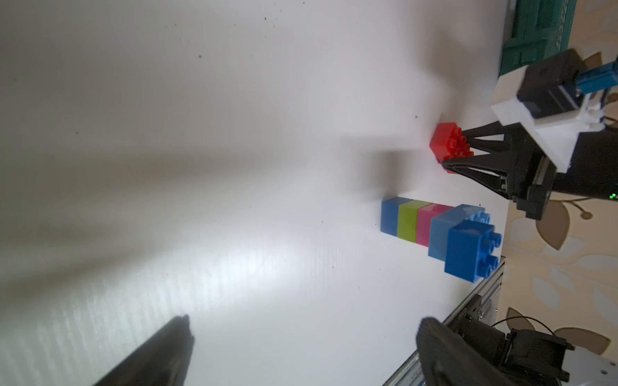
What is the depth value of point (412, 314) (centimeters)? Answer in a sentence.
Point (412, 314) sits about 32.5 centimetres away.
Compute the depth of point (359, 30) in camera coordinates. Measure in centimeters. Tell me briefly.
Estimated at 18.8 centimetres.
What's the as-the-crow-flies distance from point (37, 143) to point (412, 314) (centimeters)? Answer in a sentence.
I'd say 38.6 centimetres.
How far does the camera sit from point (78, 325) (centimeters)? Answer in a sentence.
It's 10.5 centimetres away.
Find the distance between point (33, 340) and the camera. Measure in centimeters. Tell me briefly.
Around 9.6 centimetres.
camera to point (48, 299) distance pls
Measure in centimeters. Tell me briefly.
9.7 centimetres.
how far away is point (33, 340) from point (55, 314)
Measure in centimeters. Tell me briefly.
Best guess: 1.1 centimetres.
